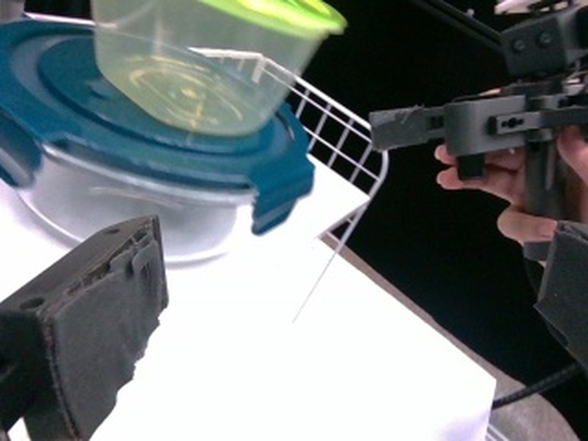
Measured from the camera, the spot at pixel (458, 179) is 0.268 metres away.
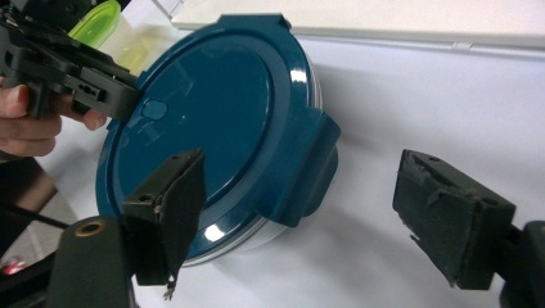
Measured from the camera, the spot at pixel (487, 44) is 0.163 metres away.
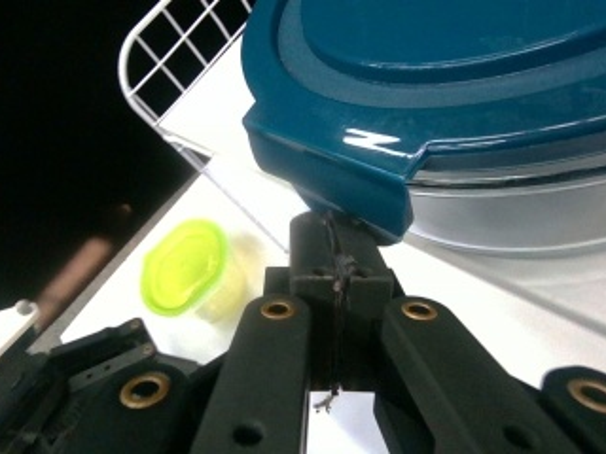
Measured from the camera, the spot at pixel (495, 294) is 0.301 metres away.
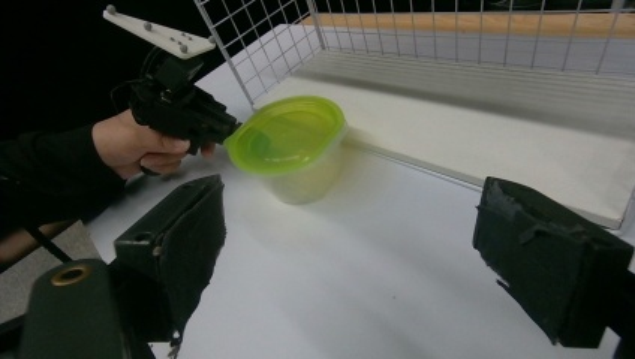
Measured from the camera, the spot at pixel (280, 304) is 0.243 metres away.
